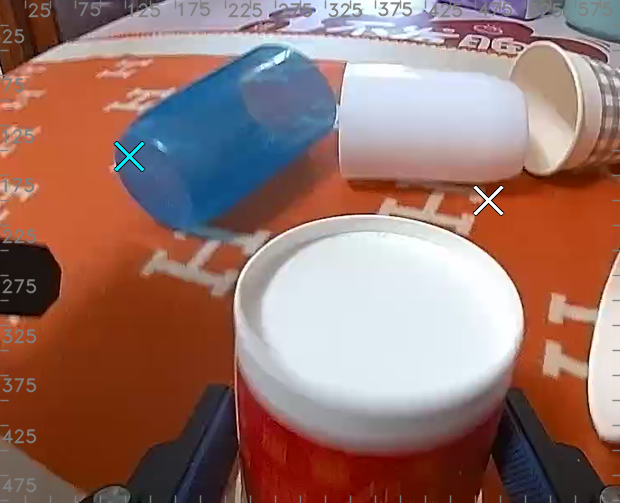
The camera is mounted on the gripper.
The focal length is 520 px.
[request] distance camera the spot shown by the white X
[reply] The spot shown by the white X sits about 253 millimeters away.
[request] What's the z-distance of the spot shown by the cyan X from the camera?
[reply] Close to 240 millimeters.
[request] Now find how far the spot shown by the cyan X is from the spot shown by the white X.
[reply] Around 182 millimeters.
